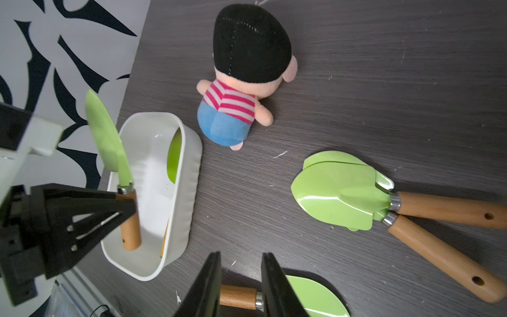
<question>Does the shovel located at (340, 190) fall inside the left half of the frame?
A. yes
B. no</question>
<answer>B</answer>
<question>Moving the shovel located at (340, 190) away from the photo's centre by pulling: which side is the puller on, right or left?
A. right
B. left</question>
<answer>A</answer>
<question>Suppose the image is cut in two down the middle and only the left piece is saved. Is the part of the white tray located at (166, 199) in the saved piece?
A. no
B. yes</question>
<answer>B</answer>
